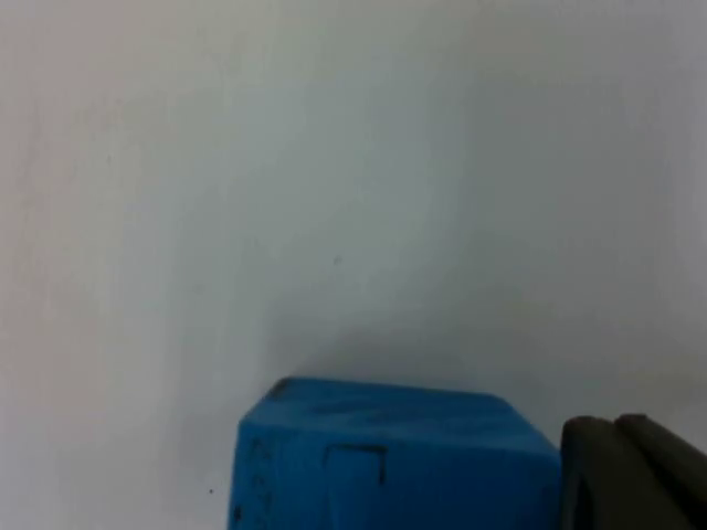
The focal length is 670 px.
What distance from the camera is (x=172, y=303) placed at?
6.19 inches

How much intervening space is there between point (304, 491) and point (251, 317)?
0.204ft

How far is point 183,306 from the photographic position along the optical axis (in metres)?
0.157

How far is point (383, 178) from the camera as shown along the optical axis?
0.507 ft

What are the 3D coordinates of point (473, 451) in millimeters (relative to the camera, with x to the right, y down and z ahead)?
(18, 25, 100)

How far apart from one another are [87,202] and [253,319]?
0.048m

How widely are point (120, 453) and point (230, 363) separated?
3.3 centimetres

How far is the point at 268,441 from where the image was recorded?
10.2cm

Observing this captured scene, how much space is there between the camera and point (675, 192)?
5.90 inches

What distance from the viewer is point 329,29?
0.156 m

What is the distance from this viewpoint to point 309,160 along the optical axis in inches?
6.13

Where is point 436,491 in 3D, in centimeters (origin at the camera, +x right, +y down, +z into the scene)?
(1.2, 3.1, 9.9)

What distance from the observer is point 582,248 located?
15.1cm

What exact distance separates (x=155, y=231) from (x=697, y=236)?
122 millimetres

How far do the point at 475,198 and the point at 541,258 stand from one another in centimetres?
2.0

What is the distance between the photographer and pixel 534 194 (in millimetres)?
152

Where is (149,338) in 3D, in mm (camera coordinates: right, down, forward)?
(-47, 13, 157)
